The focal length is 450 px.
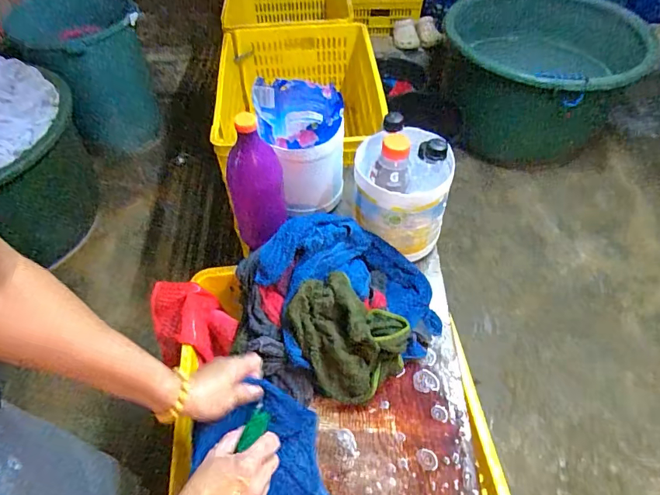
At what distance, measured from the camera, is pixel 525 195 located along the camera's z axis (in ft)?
5.672

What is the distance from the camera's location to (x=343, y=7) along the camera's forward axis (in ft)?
5.873

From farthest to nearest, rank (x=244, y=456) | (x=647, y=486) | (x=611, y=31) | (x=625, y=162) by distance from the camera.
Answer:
(x=625, y=162)
(x=611, y=31)
(x=647, y=486)
(x=244, y=456)

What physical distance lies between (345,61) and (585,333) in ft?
3.737

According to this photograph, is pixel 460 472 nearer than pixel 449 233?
Yes

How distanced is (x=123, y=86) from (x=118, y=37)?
191 mm

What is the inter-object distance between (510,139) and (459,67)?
0.366 metres

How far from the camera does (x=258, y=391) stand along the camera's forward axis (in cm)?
57.2

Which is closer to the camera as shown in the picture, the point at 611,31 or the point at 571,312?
the point at 571,312

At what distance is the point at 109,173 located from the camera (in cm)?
183.0

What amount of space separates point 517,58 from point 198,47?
1527mm

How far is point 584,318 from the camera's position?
141.8cm

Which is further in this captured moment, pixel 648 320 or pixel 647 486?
pixel 648 320

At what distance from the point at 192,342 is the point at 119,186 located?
132.5 cm

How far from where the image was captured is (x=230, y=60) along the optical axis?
1.413m

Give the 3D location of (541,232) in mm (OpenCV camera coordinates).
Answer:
(745, -53, 1571)

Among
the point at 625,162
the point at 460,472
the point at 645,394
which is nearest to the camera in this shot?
the point at 460,472

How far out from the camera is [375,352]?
0.591 m

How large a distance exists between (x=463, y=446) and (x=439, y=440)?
31mm

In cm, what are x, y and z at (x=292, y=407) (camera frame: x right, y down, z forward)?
(-4.9, 20.8, 58.0)

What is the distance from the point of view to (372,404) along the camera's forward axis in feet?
2.019

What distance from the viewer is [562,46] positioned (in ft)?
5.829

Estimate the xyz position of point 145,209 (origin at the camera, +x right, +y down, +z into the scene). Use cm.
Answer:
(-73.8, -15.4, 178.7)
